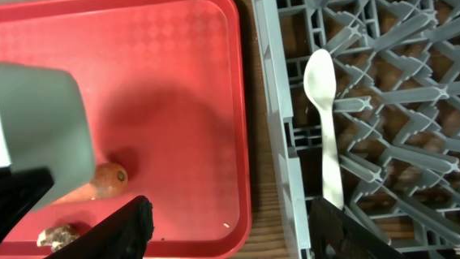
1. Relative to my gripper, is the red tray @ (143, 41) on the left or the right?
left
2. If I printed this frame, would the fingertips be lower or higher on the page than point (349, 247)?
higher
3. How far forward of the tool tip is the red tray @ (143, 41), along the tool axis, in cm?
23.4
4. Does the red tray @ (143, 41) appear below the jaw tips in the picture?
no
